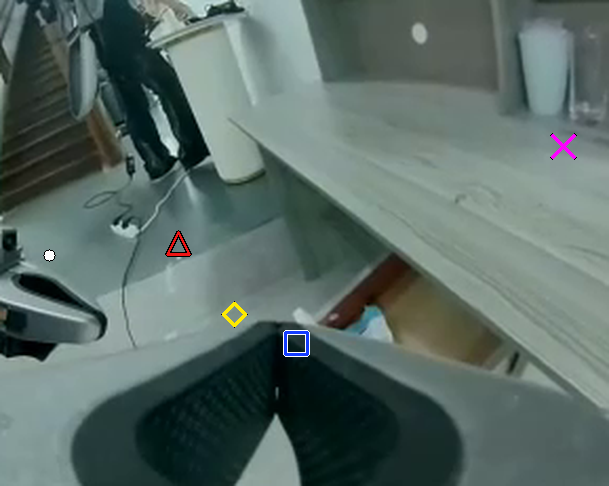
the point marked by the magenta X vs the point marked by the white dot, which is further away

My answer is the point marked by the white dot.

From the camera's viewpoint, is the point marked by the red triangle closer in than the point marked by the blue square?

no

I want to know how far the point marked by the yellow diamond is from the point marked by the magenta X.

1.2 m

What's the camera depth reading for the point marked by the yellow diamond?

1.3 m, roughly.

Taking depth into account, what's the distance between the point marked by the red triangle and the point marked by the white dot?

Roughly 0.8 m.

